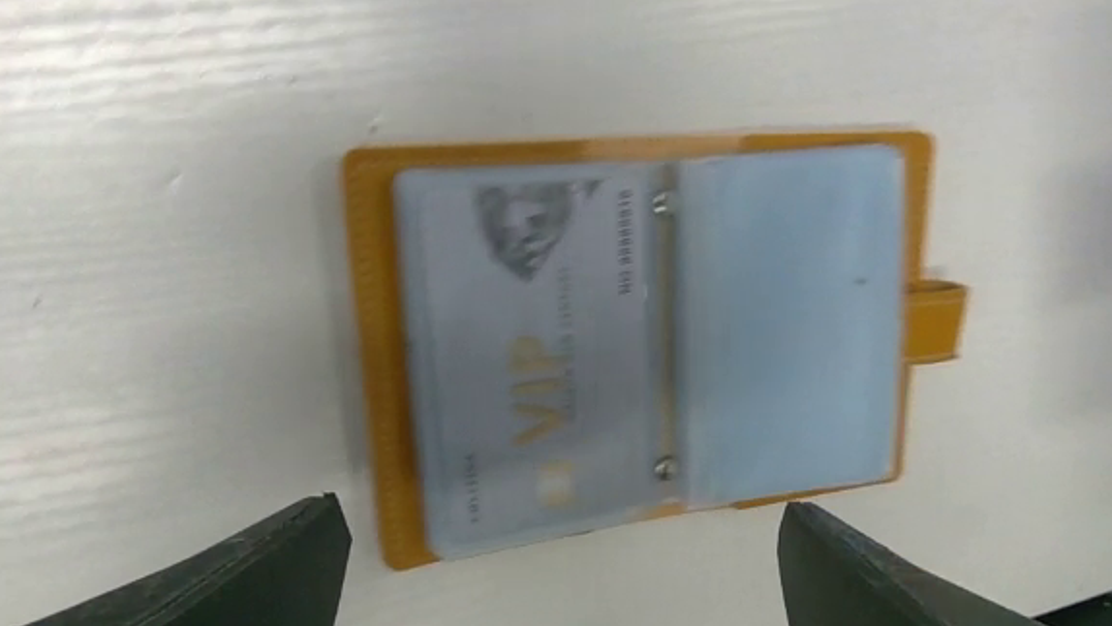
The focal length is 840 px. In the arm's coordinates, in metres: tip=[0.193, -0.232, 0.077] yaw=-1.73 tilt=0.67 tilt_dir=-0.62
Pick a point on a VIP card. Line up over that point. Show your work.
VIP card: pixel (533, 365)
Where the gripper would land: (490, 418)
Gap right in the picture ≈ 0.012 m
Gap up in the picture ≈ 0.013 m
Picture right, in the arm's axes = (cos(yaw), sin(yaw)) = (cos(-1.73), sin(-1.73)) = (-0.159, -0.987)
Picture up, in the arm's axes = (-sin(yaw), cos(yaw)) = (0.987, -0.159)
Move = gap right × picture right + gap up × picture up = 0.012 × (-0.159, -0.987) + 0.013 × (0.987, -0.159) = (0.011, -0.014) m
Goal = tip + move = (0.193, -0.232) + (0.011, -0.014) = (0.204, -0.246) m
Length of the move = √(0.011² + (-0.014)²) = 0.018 m
Already lined up (within 0.02 m)? 0.018 < 0.02, so yes
